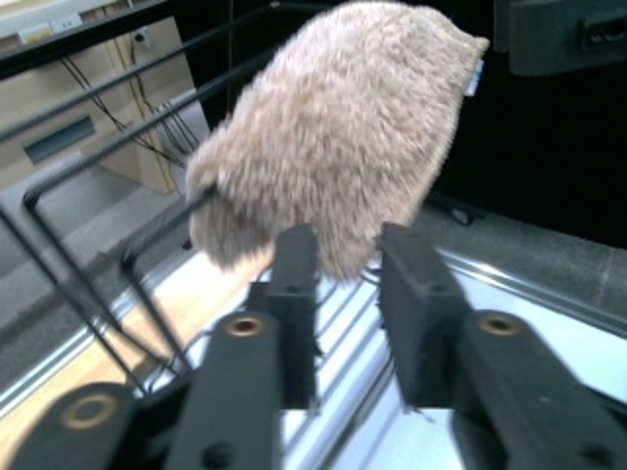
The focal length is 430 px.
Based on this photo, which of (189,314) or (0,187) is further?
(0,187)

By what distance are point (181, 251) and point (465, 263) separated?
89.5 cm

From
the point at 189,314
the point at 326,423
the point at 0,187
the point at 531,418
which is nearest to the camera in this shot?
the point at 531,418

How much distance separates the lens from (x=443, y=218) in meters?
1.459

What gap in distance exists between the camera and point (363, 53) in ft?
0.531

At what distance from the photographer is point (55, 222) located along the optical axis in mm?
1540

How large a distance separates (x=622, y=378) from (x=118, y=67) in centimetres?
142.4

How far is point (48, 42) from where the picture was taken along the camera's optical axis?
82.7cm

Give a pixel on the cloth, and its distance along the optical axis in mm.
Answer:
(339, 138), 123 mm

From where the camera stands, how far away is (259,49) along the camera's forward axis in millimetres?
1252

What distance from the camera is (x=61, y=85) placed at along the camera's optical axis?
3.869 ft

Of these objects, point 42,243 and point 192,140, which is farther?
point 192,140

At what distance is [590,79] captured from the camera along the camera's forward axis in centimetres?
92.2

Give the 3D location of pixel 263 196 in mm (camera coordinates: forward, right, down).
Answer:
(109, -13, -10)

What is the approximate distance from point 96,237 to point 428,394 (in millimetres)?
1587

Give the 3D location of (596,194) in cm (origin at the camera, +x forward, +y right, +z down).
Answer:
(109.7, 72.3, -10.3)

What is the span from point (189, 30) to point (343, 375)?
3.528 feet

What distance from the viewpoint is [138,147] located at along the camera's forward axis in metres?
1.505
